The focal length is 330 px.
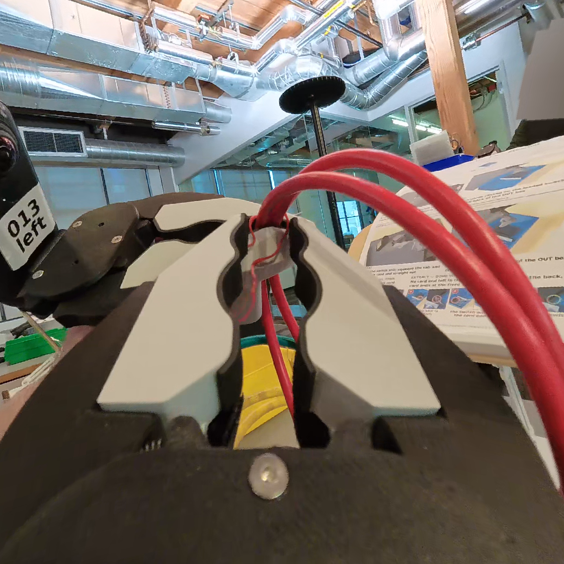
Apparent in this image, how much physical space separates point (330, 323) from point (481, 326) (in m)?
0.354

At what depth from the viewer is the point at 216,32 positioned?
8.918 ft

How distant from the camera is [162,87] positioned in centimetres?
337.3

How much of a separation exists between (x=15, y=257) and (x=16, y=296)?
0.073ft

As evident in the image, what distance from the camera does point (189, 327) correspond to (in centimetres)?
8.0

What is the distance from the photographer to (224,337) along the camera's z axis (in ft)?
0.258

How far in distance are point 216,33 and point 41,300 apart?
344.4 cm

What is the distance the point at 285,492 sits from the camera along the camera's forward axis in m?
0.052

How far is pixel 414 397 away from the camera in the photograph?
6.9cm

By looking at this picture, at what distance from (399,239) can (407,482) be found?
51.6 centimetres

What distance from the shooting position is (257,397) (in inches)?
23.78

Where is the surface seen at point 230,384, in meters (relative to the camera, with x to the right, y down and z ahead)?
(-0.012, 0.022, 0.074)

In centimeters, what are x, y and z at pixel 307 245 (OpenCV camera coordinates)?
(0.8, -1.3, 11.2)

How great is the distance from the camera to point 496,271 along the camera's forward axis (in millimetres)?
72

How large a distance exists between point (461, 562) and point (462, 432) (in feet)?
0.072

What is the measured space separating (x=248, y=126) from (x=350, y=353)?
4341 mm

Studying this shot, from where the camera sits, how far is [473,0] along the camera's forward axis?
2.292 metres

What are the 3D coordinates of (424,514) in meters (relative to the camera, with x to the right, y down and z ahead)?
(0.020, 0.032, 0.050)
